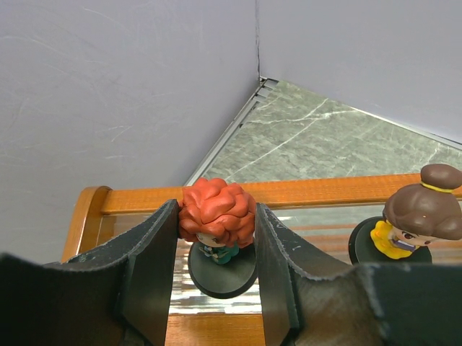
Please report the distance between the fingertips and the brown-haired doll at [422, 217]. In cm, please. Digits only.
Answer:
9.6
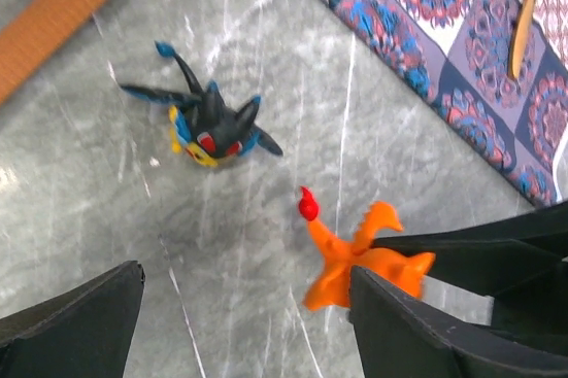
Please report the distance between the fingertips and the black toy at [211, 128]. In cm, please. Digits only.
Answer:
8.4
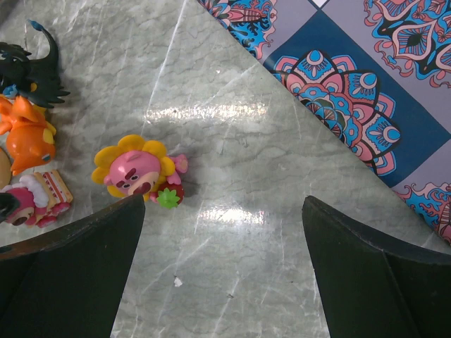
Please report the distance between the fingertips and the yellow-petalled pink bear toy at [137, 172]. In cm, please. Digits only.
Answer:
7.2
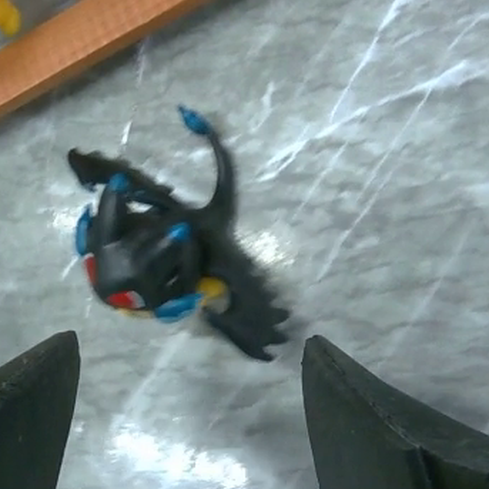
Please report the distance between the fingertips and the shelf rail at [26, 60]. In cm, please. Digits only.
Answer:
13.2
